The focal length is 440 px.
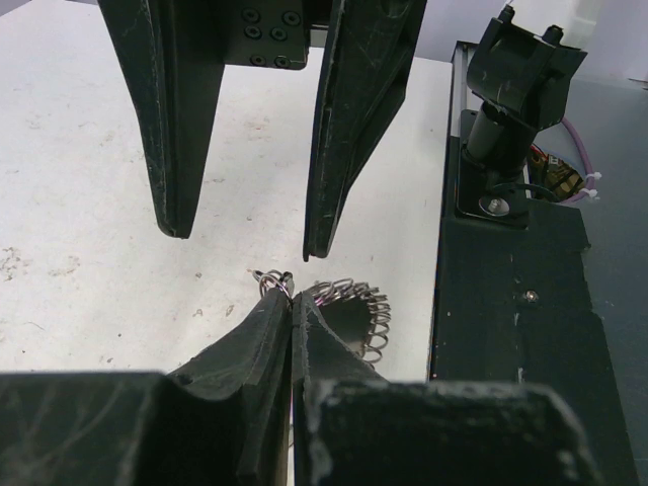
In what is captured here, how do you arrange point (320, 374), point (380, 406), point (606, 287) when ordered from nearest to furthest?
point (380, 406) < point (320, 374) < point (606, 287)

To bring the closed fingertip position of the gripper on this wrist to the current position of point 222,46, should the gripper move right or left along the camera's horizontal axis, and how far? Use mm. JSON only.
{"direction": "left", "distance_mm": 28}

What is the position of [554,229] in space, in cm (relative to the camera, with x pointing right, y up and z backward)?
(22.6, 1.3, -43.7)

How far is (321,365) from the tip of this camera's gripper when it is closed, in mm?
67

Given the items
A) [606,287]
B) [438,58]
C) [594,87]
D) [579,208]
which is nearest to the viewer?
[606,287]

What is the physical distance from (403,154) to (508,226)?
5.57 inches

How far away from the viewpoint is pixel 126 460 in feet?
0.10

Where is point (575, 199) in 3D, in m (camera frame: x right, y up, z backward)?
(0.265, 0.045, -0.469)

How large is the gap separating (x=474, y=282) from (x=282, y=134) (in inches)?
10.66

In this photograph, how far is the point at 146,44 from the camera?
12.1cm

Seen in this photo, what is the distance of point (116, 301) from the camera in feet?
1.11

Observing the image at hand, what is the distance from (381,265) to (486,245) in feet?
0.35

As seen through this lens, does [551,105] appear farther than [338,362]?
Yes

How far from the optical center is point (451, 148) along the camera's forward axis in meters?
0.51

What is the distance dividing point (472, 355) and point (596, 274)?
0.16 metres

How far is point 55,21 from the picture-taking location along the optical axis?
2.185ft

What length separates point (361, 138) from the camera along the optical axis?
155 millimetres

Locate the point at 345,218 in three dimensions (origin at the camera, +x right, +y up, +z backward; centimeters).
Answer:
(2.1, 2.4, -42.4)

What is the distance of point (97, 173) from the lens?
43.8 centimetres

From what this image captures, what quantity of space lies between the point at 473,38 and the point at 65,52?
60.8 cm

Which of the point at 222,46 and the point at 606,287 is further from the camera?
the point at 606,287

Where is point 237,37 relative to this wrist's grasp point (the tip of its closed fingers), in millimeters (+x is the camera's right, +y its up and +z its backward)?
(-21, 96, -15)

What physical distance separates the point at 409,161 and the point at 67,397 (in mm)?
486

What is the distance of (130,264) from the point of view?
0.36 meters

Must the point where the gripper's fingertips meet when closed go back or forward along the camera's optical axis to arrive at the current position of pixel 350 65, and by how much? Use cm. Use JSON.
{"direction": "back", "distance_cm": 2.9}

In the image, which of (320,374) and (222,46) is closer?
(320,374)

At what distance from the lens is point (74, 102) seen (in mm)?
520
